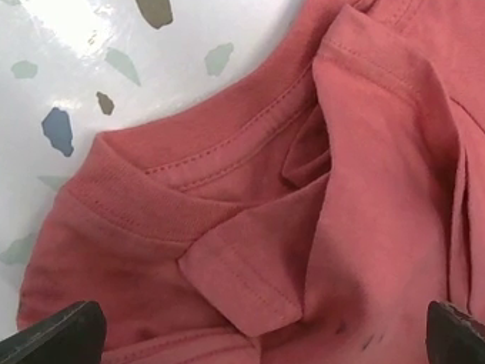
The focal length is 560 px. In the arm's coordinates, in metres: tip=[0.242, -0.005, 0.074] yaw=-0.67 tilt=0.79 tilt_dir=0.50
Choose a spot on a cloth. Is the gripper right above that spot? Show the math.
Cloth: at (444, 139)
Spot straight below the gripper: (211, 272)
Error right in the picture ≈ 0.087 m
Error up in the picture ≈ 0.048 m
Picture right, in the arm's axes = (cos(yaw), sin(yaw)) = (cos(-0.67), sin(-0.67)) = (0.784, -0.621)
Picture up, in the arm's axes = (-sin(yaw), cos(yaw)) = (0.621, 0.784)
Move = error right · picture right + error up · picture up = 0.087 · (0.784, -0.621) + 0.048 · (0.621, 0.784) = (0.098, -0.016) m
Goal = tip + move = (0.242, -0.005) + (0.098, -0.016) = (0.340, -0.021) m
Distance to move = √(0.098² + (-0.016)²) = 0.099 m
Lined up (within 0.02 m)? 0.099 ≥ 0.02, so no
